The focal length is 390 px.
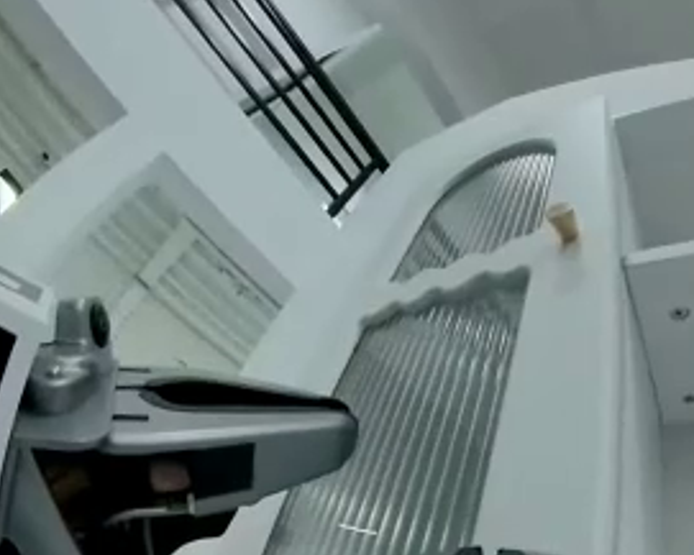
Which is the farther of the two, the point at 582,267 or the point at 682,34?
the point at 682,34

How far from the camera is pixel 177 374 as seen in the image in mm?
195

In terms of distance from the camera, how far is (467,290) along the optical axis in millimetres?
300

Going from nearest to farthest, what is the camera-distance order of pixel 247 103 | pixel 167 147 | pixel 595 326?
1. pixel 595 326
2. pixel 167 147
3. pixel 247 103

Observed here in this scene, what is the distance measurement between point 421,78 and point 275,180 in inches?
92.90

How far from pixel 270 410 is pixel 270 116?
241.0 centimetres

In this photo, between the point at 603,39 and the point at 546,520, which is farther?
the point at 603,39

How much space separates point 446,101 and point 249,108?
202.6 centimetres

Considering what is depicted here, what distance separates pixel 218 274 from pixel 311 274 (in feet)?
2.801

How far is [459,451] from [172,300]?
9.504ft

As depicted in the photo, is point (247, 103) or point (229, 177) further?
point (247, 103)

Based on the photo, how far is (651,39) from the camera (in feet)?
10.167

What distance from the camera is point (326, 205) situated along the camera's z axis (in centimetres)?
235.3

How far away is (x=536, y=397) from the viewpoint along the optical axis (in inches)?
6.82

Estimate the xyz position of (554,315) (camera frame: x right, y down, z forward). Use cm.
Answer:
(12.1, 1.9, 20.7)

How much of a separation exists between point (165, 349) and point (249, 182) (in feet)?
7.327

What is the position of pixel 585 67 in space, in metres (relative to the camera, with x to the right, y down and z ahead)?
(2.411, -2.518, 3.694)

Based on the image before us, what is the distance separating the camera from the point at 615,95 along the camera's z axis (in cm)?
120.2

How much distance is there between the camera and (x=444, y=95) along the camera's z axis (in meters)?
3.527

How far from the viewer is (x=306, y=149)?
247.4 centimetres

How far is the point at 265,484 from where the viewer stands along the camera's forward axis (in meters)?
0.147

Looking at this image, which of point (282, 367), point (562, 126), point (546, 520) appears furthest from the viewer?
point (282, 367)

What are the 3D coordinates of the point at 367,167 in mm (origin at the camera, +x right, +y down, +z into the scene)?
(115, -724, 2648)
